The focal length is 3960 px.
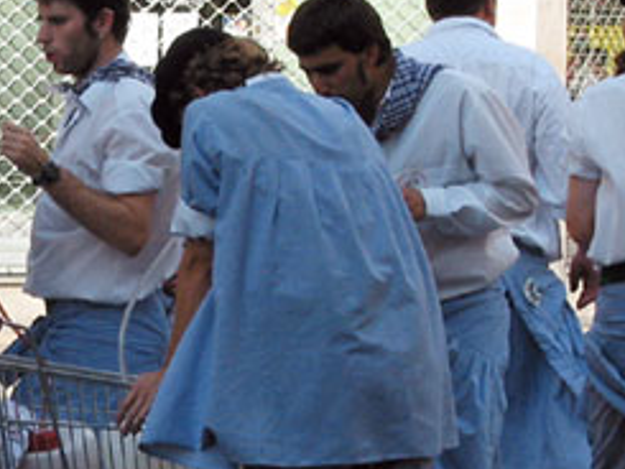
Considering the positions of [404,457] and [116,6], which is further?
[116,6]

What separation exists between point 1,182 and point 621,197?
17465 millimetres

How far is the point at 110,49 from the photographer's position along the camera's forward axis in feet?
34.3

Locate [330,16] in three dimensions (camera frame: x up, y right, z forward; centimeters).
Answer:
(52, 4, 946)

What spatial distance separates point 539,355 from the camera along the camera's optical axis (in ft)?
36.4

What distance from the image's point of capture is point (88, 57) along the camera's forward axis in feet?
34.1

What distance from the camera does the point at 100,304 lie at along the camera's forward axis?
33.6 feet

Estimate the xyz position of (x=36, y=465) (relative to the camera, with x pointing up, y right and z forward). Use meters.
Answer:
(-0.53, -0.63, 9.01)

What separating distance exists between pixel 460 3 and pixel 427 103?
2438 mm

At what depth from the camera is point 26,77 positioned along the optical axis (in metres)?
27.9

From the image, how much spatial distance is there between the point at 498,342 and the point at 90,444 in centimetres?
163

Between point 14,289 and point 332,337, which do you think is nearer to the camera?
point 332,337

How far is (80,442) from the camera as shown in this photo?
908cm

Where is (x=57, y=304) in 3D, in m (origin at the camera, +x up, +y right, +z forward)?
(-0.18, -0.67, 10.39)

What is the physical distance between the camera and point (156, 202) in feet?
33.8

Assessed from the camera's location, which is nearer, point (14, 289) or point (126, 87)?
point (126, 87)

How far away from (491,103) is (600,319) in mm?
1064

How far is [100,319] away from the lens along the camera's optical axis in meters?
10.3

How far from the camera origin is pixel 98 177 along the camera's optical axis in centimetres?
1025

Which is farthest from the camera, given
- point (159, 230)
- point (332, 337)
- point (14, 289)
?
point (14, 289)

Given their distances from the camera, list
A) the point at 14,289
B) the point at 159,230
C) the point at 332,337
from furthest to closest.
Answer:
the point at 14,289
the point at 159,230
the point at 332,337

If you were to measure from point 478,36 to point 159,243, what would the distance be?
2.47m

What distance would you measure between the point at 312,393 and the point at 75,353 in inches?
64.1
